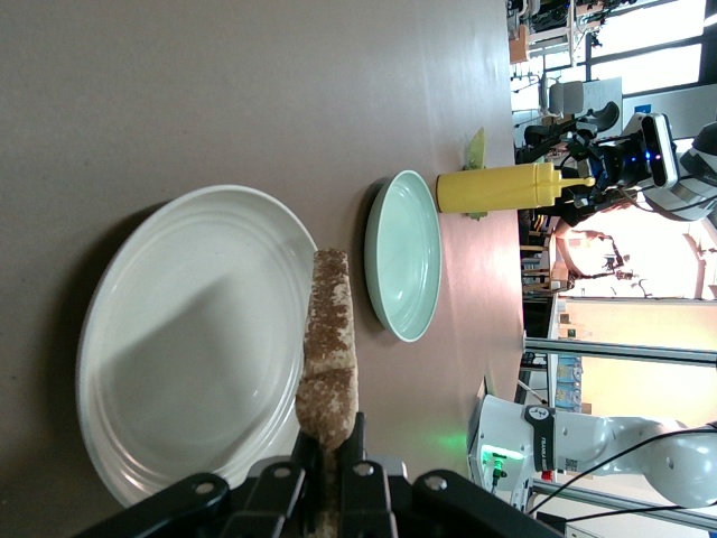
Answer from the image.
depth from camera for point (444,235)
Round it. Reply in plain English. -> 73 centimetres or so.
Estimate how far from the lens point (155,423) is. Round it. Reply in plain English. -> I'd estimate 23 centimetres.
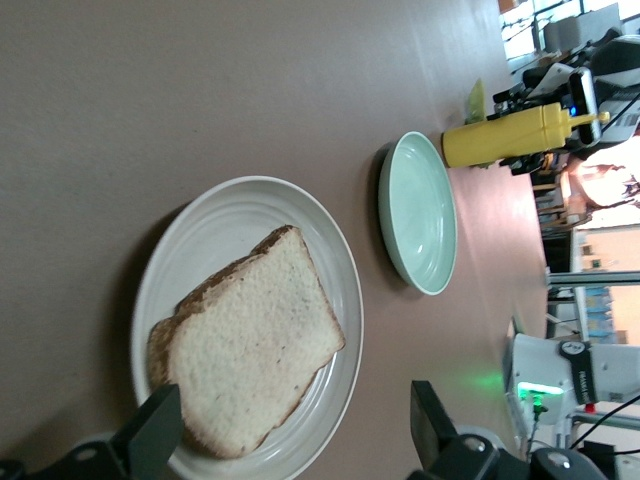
depth from camera for point (192,301)
Round it. Reply in plain English. -> 23 centimetres or so.
Estimate how far from the lens point (521,295) is. Round it. Reply in plain English. -> I'd estimate 104 centimetres.
